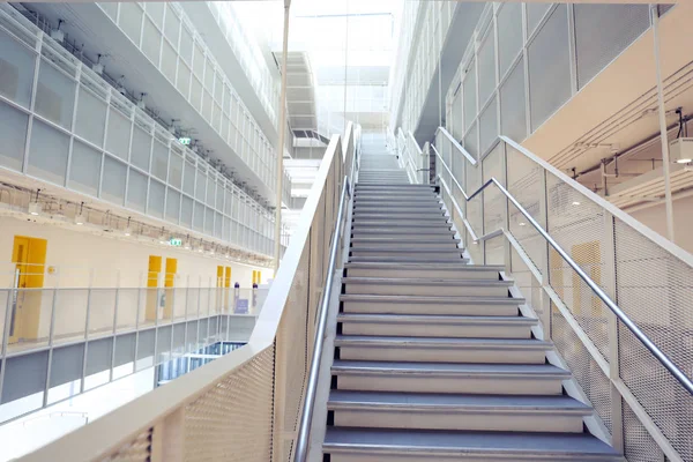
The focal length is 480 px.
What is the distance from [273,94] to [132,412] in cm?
2084

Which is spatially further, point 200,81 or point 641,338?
point 200,81

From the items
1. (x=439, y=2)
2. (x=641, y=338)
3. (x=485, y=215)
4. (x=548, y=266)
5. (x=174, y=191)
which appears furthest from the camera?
(x=174, y=191)

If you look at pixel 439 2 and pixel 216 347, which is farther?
pixel 216 347

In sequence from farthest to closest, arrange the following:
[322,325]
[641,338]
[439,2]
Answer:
1. [439,2]
2. [322,325]
3. [641,338]

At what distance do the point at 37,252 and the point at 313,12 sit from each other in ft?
47.8

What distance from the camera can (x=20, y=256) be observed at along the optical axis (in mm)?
8648

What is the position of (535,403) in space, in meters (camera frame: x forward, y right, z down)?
(2.88, 1.13, 1.04)

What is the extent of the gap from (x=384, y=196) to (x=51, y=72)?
5092mm

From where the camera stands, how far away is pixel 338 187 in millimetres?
5453

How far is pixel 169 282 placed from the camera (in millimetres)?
14812

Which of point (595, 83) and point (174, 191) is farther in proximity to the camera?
point (174, 191)

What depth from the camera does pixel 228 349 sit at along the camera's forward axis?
14961 mm

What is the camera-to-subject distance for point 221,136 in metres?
13.7

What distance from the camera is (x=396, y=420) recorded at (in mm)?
2838

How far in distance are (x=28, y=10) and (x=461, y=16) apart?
6916mm

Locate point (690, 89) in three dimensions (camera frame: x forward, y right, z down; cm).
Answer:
(349, 250, -103)

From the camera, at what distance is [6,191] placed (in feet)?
23.6

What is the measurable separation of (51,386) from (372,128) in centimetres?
2508

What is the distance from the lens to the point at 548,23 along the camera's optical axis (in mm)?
4145

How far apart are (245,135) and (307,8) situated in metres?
6.47

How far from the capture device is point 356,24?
21.5 meters

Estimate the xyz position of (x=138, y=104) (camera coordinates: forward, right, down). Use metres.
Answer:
(10.98, -4.77, -2.89)
